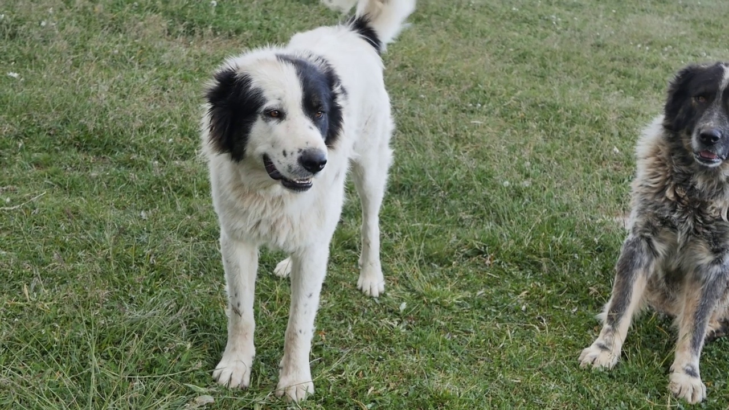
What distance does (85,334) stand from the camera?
269cm

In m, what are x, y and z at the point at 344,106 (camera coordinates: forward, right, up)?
(2.89, -0.10, 0.49)

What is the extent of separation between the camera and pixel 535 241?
4.10 meters

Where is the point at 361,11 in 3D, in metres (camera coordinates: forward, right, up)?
(3.80, -0.02, 1.26)

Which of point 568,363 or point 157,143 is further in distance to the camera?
point 157,143

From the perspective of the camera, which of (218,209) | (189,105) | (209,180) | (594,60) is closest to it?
(218,209)

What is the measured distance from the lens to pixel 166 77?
18.7 ft

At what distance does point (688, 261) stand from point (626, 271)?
0.36m

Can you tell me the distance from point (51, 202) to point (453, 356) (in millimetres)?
2690

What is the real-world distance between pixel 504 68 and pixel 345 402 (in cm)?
632

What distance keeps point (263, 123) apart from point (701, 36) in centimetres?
1135

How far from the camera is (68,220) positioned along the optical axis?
3.59m

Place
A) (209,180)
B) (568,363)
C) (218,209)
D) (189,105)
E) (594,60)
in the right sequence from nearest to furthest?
1. (218,209)
2. (568,363)
3. (209,180)
4. (189,105)
5. (594,60)

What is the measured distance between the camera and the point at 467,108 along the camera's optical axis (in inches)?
255

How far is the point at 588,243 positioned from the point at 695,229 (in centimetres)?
92

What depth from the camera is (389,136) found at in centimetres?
392

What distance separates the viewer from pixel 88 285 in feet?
10.1

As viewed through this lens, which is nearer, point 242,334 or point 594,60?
point 242,334

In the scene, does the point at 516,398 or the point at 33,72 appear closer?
the point at 516,398

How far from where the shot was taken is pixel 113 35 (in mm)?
6219

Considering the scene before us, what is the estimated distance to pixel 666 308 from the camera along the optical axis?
11.9 ft

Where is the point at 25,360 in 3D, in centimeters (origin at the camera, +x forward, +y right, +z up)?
(255, -149, -68)

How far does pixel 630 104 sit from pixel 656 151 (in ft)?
12.7
